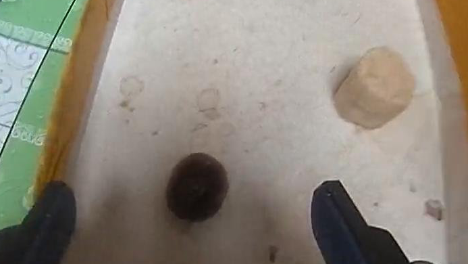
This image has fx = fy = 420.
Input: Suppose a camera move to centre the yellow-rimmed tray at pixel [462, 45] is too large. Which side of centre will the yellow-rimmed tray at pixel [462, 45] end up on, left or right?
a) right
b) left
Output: b
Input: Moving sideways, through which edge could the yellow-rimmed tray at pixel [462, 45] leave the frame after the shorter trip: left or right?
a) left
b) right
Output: b
